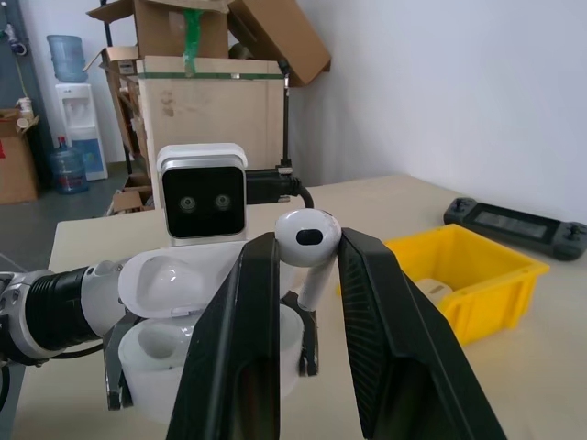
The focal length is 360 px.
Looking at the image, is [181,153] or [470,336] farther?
[470,336]

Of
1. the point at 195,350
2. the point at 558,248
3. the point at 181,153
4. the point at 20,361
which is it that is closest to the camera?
the point at 195,350

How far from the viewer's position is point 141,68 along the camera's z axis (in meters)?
0.98

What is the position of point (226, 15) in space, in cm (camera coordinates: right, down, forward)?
(-19.1, -62.8, 110.0)

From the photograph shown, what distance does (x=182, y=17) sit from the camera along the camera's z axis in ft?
3.46

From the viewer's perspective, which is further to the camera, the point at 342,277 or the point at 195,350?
the point at 342,277

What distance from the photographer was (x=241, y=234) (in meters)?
0.20

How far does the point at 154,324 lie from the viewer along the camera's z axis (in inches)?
5.30

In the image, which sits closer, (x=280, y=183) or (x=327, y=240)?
(x=327, y=240)

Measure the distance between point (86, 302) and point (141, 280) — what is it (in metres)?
0.16

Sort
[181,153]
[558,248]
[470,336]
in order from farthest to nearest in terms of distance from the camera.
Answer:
[558,248], [470,336], [181,153]

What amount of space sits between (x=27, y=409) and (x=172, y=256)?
0.828ft

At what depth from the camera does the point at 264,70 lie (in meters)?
1.14

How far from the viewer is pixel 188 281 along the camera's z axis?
0.15 metres

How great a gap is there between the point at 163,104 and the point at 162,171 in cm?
94.9

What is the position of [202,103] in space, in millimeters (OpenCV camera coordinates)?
(-257, -347, 1074)

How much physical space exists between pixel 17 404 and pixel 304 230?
0.34m

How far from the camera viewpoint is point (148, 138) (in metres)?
1.06

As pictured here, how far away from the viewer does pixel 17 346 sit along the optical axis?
0.26 metres

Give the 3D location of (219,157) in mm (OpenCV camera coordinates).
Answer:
(-35, -32, 184)

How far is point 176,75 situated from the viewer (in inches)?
39.92

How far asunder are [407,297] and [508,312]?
38.4 cm

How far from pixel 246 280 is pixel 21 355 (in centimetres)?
28.2
